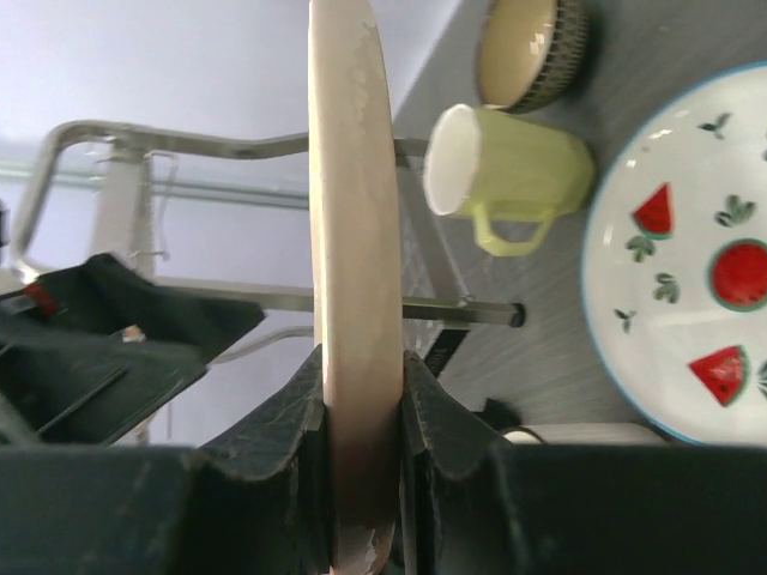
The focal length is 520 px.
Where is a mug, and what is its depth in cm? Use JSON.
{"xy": [509, 168], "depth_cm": 35.8}
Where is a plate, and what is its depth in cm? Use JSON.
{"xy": [738, 270], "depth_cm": 28.3}
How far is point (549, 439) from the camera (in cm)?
29.9
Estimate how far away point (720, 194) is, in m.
0.294
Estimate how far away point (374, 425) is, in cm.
9.9
